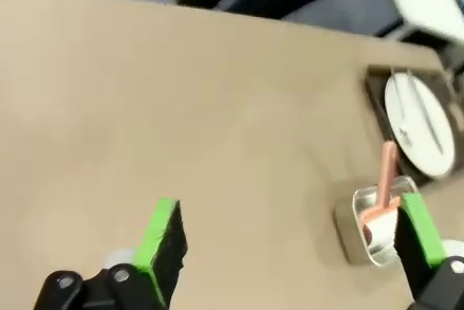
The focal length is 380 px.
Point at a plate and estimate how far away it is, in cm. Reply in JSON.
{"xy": [410, 116], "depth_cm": 85.1}
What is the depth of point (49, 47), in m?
0.424
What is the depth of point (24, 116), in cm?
37.3
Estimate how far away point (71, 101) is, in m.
0.419
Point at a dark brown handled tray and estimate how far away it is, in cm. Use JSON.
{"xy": [377, 74], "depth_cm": 84.6}
